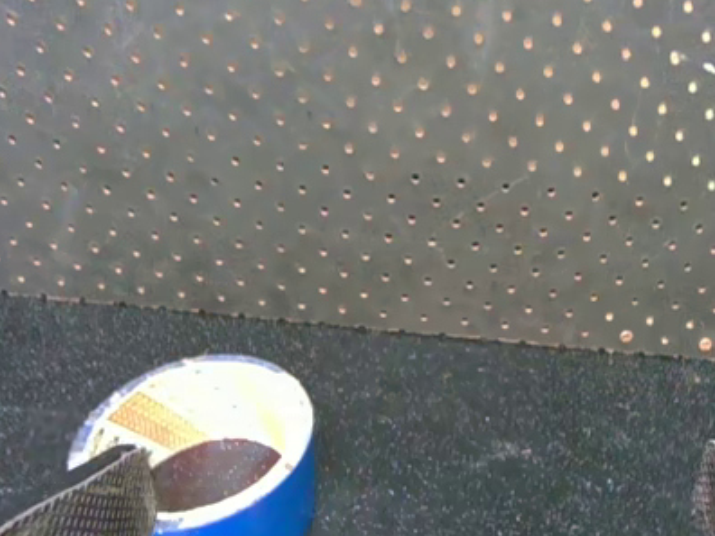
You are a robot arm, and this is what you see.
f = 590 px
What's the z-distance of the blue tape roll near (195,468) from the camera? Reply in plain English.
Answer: Looking through the camera, the blue tape roll near (195,468) is about 0.285 m away.
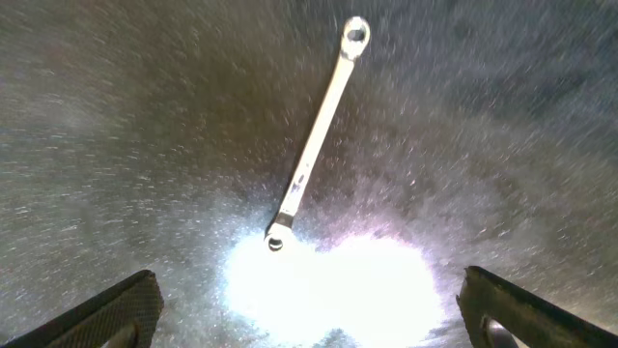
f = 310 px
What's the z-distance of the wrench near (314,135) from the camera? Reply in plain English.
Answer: Looking through the camera, the wrench near (314,135) is about 0.259 m away.
